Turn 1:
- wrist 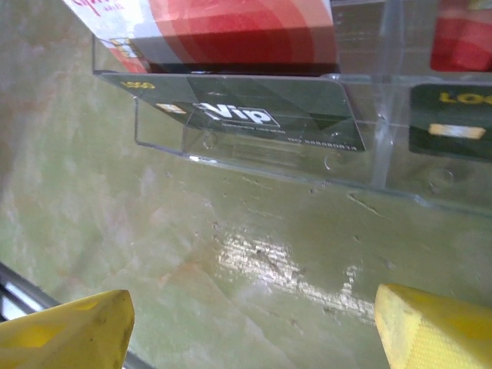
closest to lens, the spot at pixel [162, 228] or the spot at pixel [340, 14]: The spot at pixel [340, 14]
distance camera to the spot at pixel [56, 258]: 231 mm
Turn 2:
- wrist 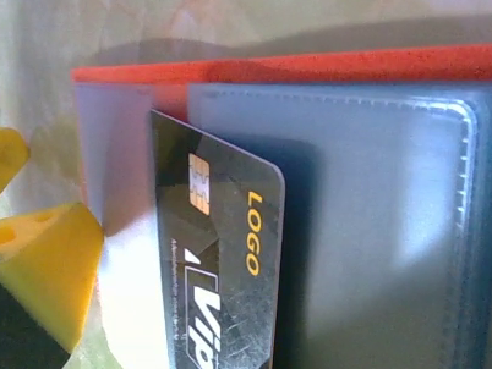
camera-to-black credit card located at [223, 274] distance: 98 mm
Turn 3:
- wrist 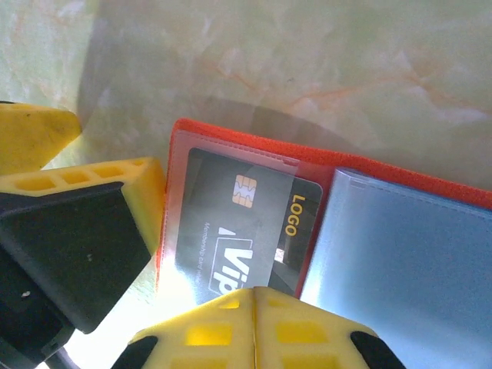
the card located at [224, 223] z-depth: 106 mm
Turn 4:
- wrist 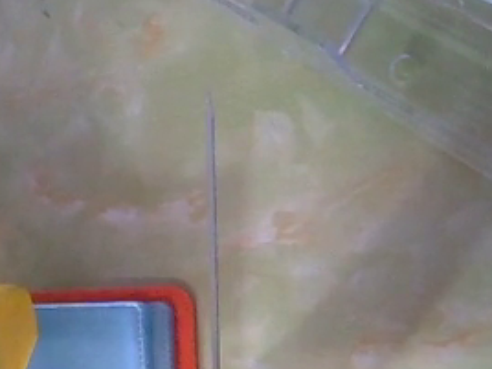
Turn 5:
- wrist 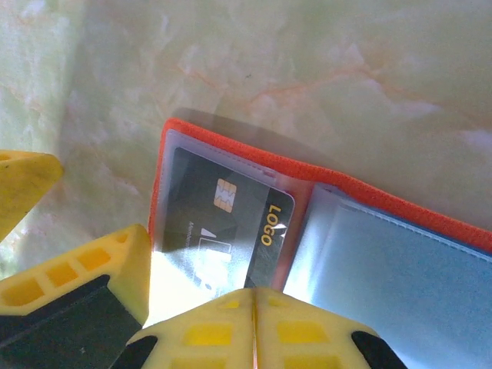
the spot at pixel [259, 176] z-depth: 110 mm
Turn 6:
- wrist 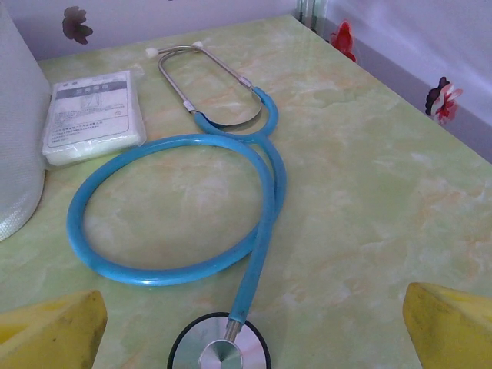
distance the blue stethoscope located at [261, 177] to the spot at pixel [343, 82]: 166 mm
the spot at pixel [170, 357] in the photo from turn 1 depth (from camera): 173 mm
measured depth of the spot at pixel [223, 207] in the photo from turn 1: 148 mm
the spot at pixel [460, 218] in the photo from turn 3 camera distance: 80 mm
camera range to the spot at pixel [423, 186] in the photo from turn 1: 104 mm
